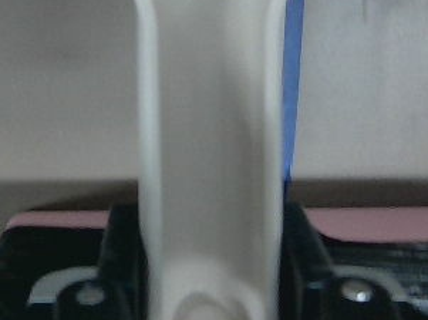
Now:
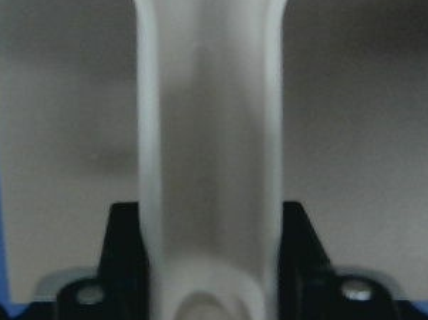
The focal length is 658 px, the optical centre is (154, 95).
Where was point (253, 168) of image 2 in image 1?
moved
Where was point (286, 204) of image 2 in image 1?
on the gripper
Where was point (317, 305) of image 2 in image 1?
on the gripper
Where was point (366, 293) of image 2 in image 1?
on the gripper
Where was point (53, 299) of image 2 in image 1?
on the gripper
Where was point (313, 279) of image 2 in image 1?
on the gripper
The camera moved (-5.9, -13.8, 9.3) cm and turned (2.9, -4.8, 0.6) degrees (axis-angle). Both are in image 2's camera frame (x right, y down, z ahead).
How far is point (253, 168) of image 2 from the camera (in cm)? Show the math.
In image 1: it moved, so can't triangulate
Estimated depth ≈ 14.5 cm
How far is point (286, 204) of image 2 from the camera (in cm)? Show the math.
In image 1: it moves with the camera, so can't triangulate
Estimated depth ≈ 14.8 cm
